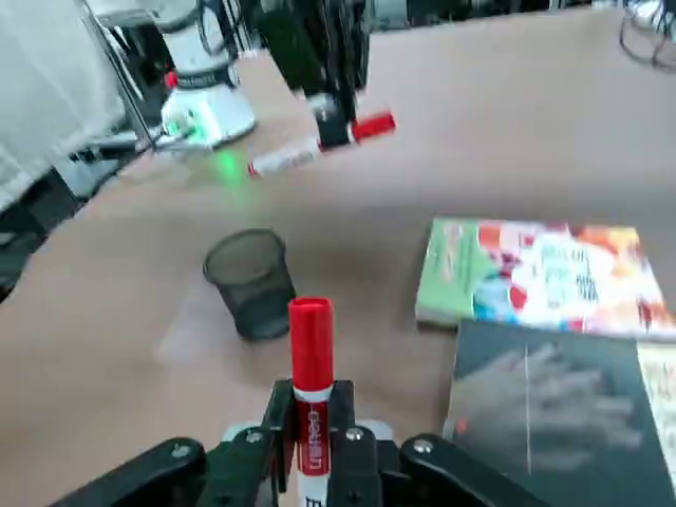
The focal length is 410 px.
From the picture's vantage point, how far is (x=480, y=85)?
0.910m

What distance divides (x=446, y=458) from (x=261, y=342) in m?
0.391

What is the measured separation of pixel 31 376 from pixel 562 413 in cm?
57.5

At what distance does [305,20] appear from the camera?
333 mm

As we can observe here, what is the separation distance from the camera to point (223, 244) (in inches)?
18.24

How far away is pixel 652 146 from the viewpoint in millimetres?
632

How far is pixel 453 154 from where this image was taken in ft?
2.312

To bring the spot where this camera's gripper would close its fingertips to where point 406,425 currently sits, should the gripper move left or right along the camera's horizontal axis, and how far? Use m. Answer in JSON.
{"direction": "right", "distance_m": 0.069}

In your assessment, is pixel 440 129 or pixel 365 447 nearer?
pixel 365 447

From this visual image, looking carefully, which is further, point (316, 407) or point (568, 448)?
point (568, 448)

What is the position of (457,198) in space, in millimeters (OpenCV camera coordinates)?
(177, -86, 611)

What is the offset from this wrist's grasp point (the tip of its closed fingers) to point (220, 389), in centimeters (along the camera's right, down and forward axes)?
(-11.7, 8.7, 27.3)

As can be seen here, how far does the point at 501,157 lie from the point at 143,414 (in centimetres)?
62.7

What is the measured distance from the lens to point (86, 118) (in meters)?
1.511

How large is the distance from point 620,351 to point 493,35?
1069mm

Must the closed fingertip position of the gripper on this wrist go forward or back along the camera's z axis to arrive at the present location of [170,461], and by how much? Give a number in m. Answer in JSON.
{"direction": "back", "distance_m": 0.057}

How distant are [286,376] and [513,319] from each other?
245mm

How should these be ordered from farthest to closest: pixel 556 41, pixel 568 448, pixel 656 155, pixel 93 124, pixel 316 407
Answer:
pixel 93 124
pixel 556 41
pixel 656 155
pixel 568 448
pixel 316 407

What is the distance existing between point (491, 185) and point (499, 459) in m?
0.412

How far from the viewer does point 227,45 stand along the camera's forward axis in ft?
2.682

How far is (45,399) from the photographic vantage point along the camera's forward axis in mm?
455

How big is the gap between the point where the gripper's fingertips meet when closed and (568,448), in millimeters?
278

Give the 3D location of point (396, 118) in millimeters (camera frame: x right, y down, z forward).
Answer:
(119, -284, 849)

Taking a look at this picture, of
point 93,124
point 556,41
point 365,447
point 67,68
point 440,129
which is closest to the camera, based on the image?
point 365,447

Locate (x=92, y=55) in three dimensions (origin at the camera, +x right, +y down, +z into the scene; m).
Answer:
(-0.932, -0.755, 1.530)

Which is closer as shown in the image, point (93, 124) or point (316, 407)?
point (316, 407)

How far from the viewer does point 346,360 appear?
0.432m
